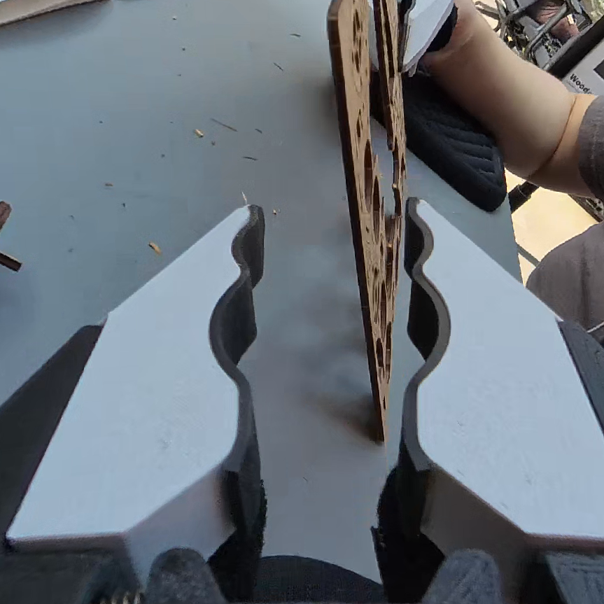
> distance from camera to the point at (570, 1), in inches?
112.3 inches
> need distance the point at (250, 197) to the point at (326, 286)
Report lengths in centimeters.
5.8 centimeters
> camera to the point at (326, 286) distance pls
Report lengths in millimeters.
280 millimeters
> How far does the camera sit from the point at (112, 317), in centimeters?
9.9 centimeters
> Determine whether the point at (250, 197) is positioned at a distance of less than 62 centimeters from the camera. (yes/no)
yes
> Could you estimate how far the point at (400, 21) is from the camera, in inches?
11.6 inches
